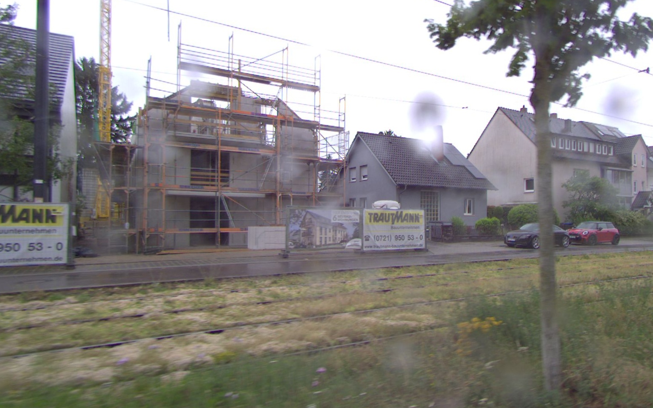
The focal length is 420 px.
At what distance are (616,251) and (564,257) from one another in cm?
381

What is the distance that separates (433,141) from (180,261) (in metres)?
24.5

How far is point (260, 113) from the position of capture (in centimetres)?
2324

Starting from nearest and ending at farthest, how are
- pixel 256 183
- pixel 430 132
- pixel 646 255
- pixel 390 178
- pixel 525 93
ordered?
pixel 525 93 → pixel 646 255 → pixel 256 183 → pixel 390 178 → pixel 430 132

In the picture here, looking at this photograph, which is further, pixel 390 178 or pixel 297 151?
pixel 390 178

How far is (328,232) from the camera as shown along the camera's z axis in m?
17.5

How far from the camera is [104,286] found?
880 cm

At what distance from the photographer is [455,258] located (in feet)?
42.8

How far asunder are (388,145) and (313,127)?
8060mm

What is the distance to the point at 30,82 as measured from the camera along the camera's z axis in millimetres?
17304

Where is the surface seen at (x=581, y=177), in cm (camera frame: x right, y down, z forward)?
(2168, -216, 3416)

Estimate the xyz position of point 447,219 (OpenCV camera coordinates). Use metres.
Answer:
(7.49, 0.88, 25.46)

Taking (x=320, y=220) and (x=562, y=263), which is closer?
(x=562, y=263)

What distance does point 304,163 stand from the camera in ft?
86.8

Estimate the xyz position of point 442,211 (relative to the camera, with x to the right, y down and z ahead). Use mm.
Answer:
(8747, 525, 31016)

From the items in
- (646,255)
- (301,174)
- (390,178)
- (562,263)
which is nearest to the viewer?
(562,263)

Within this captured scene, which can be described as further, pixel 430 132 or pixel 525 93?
pixel 430 132

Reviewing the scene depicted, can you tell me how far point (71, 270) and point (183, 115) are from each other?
1273 centimetres

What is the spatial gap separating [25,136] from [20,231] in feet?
18.5

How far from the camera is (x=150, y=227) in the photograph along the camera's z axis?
19617 millimetres

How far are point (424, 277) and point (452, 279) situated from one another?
2.60 feet

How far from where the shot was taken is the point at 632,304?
20.2 feet

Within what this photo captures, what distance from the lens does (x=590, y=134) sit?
1722 inches
